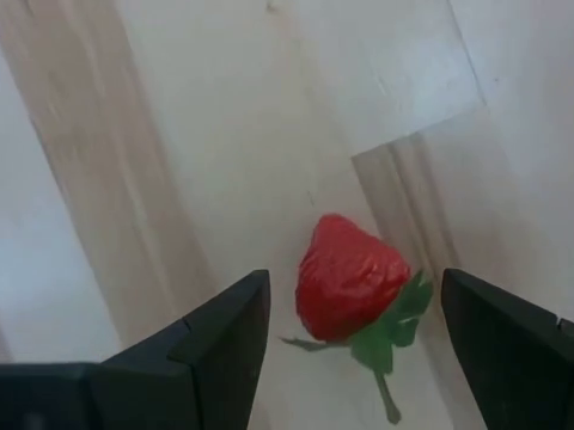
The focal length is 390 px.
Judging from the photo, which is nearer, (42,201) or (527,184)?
(527,184)

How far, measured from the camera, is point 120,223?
0.421ft

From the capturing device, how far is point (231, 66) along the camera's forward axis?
0.121 m

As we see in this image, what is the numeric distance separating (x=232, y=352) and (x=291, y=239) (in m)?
0.052

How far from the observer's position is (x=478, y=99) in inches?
4.41

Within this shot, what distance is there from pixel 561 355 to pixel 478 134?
74mm

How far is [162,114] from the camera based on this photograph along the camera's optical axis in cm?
12.5

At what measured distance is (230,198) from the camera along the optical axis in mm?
123

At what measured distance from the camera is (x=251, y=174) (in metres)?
0.122

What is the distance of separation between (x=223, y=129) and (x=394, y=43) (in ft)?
0.191

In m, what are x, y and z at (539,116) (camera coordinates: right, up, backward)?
(0.076, 0.030, -0.110)

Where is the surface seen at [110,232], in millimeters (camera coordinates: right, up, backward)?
(-56, -6, -129)

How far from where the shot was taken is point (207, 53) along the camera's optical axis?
0.122m

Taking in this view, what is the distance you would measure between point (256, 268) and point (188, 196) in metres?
0.031

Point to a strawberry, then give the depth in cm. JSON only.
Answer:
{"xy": [347, 287], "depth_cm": 8.9}

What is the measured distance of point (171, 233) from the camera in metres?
0.126
